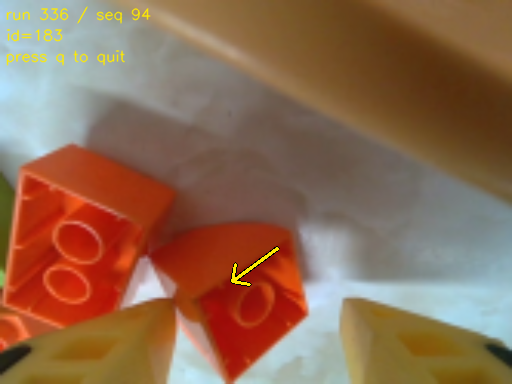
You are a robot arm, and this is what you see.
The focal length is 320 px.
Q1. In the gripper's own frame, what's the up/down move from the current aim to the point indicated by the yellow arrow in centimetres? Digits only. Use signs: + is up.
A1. 1.7

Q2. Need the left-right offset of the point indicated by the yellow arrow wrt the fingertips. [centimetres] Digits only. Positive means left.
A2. 0.7

